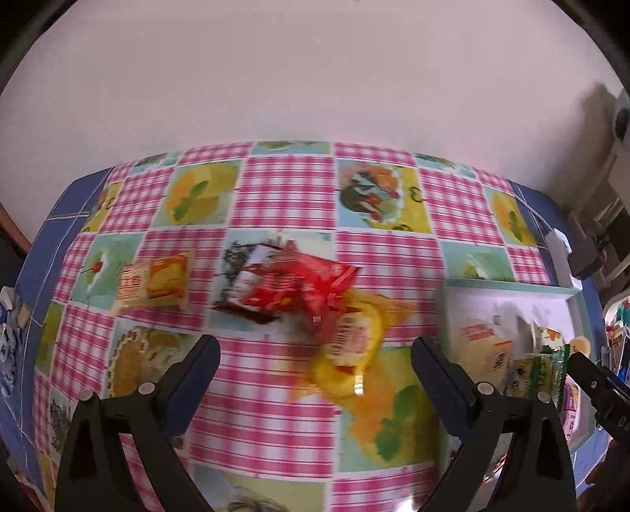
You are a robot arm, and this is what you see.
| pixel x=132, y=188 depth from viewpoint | 30.8 cm |
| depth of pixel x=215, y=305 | 21.9 cm |
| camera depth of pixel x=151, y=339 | 19.8 cm |
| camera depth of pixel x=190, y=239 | 25.9 cm |
